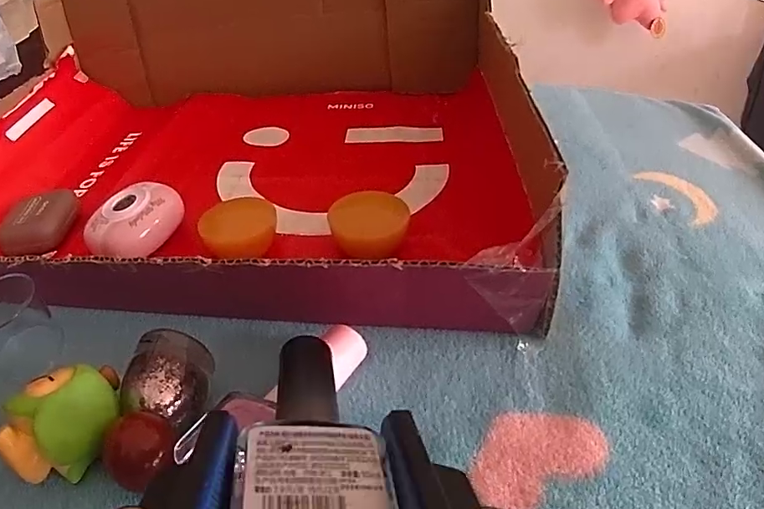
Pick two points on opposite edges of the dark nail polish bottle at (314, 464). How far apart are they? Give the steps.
Real size ≈ 3.3 cm
Endpoints: (236, 454), (390, 474)
Size in pixels = √((390 − 236)² + (474 − 454)²) = 155 px
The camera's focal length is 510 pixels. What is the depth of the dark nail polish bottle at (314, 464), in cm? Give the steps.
Distance from the camera = focal length × real size ÷ size in pixels = 510 × 3.3 ÷ 155 = 10.9 cm
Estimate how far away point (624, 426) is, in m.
0.15
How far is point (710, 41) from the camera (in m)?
0.84
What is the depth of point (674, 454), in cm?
13.7
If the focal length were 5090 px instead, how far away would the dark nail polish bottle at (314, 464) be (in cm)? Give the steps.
Distance from the camera = focal length × real size ÷ size in pixels = 5090 × 3.3 ÷ 155 = 108.4 cm
